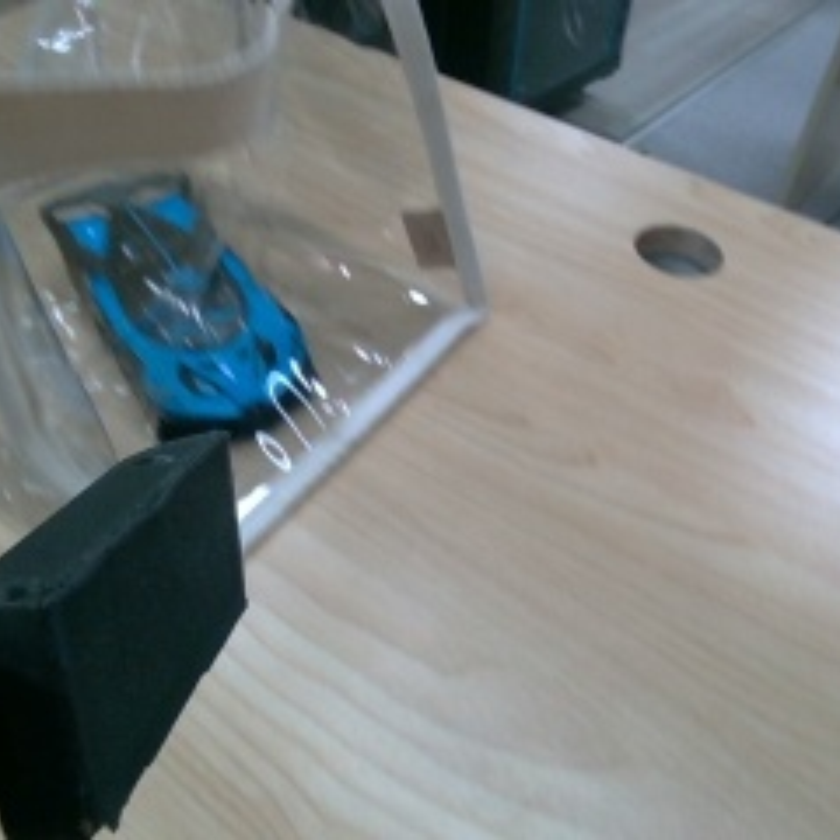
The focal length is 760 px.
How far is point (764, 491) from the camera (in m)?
0.307
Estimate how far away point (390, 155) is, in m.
0.464
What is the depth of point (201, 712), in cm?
23.0
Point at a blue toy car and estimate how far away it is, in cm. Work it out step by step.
Position in the image: (204, 341)
Opposite edges: (110, 340), (244, 265)
Span in the image = √((244 - 110)² + (340 - 265)²) = 154 px
True span ≈ 6.7 cm
Distance from the camera = focal length × true span / span in the image = 760 × 6.7 / 154 = 33.1 cm
